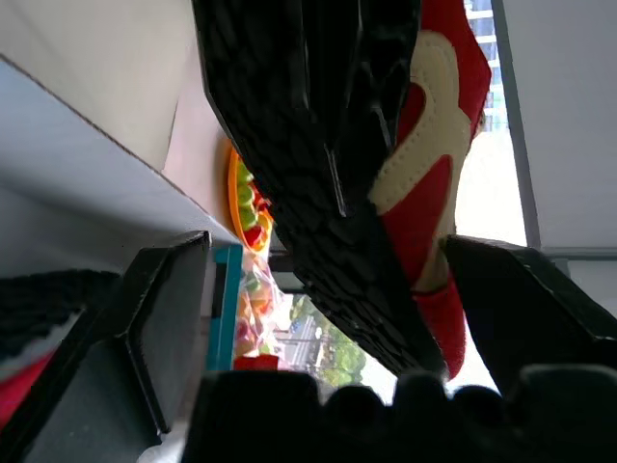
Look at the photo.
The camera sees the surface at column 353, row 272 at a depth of 10.4 centimetres.
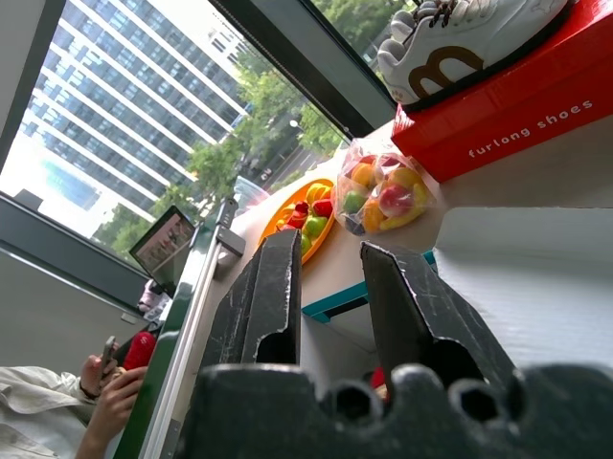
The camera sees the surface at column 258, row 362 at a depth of 6.3 centimetres.
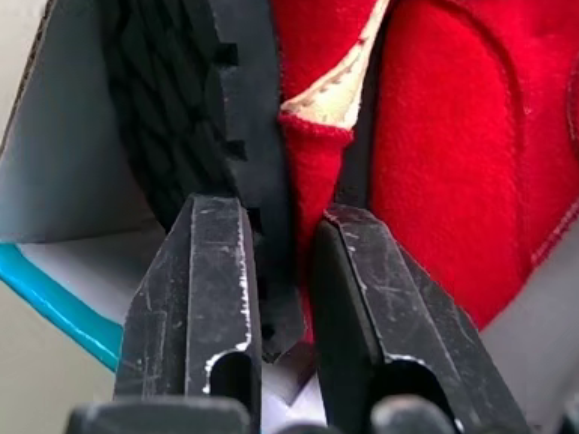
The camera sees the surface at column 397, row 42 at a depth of 12.2 centimetres.
